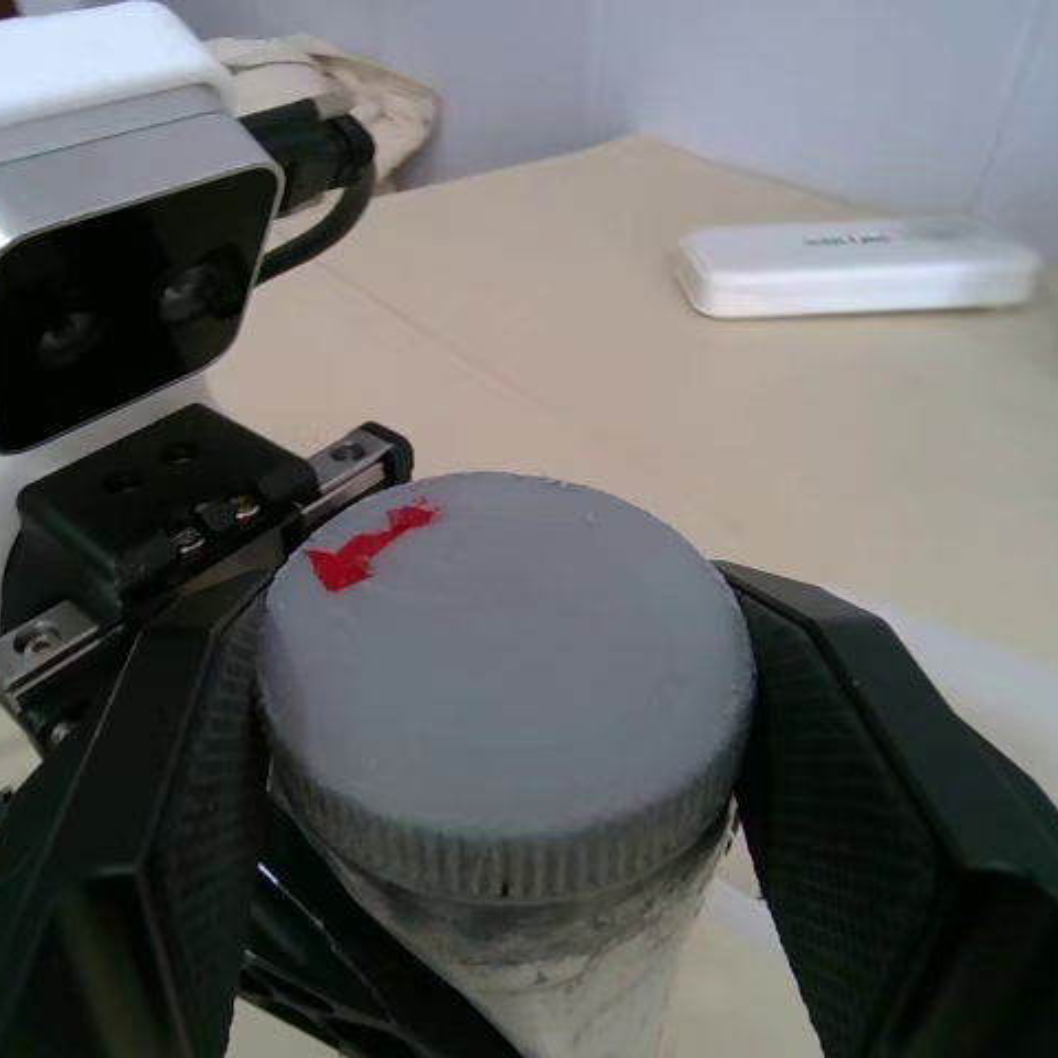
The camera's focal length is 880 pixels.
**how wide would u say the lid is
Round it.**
about 5 cm

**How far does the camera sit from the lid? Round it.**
about 8 cm

